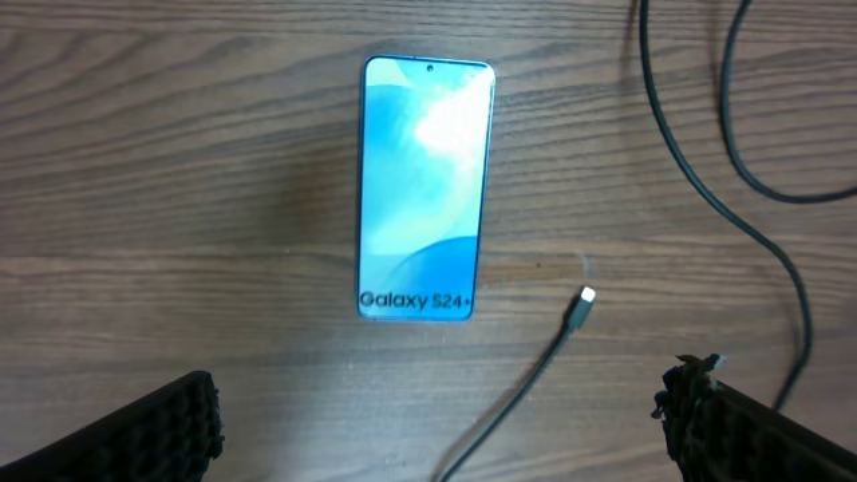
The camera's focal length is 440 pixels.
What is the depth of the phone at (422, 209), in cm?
26.5
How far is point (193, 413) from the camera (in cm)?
8.0
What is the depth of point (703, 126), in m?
0.28
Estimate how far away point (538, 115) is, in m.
0.27
